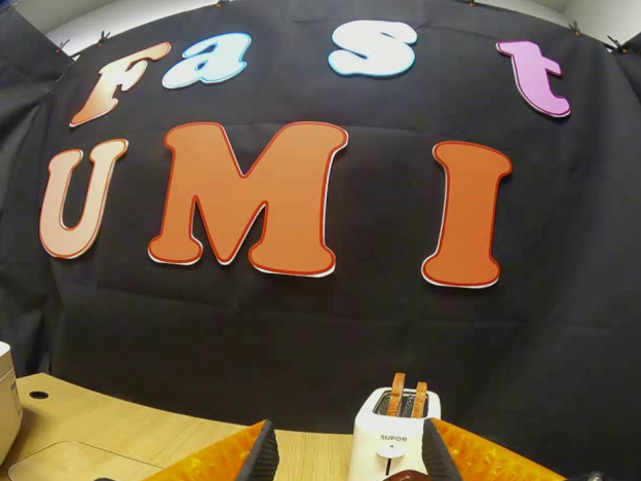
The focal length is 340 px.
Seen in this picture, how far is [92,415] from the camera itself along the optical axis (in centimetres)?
48.6

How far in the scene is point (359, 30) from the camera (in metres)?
0.670

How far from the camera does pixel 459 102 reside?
61.8cm

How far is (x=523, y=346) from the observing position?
1.814 ft

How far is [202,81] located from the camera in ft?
2.194

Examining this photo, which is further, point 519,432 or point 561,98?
point 561,98

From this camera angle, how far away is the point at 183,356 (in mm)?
596

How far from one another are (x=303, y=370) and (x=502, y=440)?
1.587 ft

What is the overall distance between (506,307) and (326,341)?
368mm

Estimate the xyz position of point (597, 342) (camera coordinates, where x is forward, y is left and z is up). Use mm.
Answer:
(470, -571, -220)

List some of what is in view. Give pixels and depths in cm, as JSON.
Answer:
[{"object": "white toaster", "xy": [391, 443], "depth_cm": 35.8}]

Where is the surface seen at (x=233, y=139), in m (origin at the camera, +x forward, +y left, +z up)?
(0.639, 0.180, 0.240)

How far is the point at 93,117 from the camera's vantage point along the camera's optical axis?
2.248 feet

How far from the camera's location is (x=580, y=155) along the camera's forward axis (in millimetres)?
573

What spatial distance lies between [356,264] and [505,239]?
30.4cm

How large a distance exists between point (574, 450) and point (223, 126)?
1.138 meters
